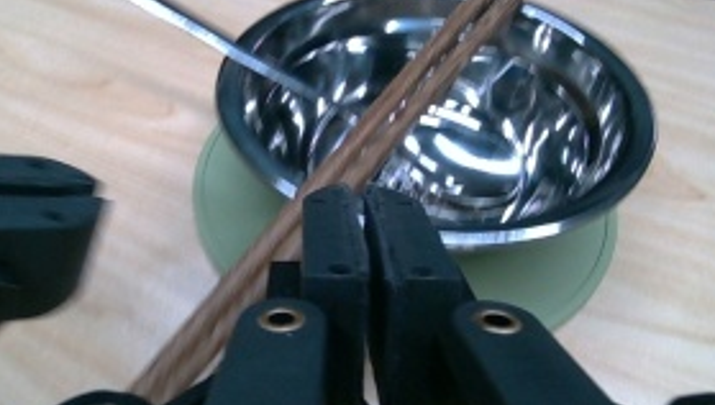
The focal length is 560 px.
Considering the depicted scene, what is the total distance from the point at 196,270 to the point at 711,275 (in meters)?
0.179

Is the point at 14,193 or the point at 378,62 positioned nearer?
the point at 14,193

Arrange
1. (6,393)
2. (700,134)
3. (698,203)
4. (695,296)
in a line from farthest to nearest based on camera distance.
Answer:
(700,134), (698,203), (695,296), (6,393)

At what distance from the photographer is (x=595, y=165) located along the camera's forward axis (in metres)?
0.176

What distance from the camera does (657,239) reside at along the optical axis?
8.34 inches

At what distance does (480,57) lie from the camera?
0.224 m

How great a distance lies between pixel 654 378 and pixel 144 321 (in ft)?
0.523

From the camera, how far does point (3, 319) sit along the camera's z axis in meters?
0.096

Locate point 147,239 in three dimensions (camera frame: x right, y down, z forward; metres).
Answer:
(-0.077, 0.014, 0.199)

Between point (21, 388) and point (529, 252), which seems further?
point (529, 252)

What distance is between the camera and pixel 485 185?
20.9cm

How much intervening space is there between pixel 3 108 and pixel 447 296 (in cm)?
25.5

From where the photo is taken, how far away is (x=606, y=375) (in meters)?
0.174

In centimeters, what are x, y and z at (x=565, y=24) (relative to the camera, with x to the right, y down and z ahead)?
(7.5, -6.5, 21.2)

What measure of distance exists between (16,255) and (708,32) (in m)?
0.346

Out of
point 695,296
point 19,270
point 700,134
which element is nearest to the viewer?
point 19,270

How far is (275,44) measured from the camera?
206 millimetres

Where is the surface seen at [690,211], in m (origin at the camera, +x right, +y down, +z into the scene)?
(0.126, 0.004, 0.222)

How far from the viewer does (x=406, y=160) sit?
215mm

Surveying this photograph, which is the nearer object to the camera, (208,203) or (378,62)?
(208,203)

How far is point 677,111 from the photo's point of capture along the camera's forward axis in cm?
26.5

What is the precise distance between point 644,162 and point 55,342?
184 mm

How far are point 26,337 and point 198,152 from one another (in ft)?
0.320
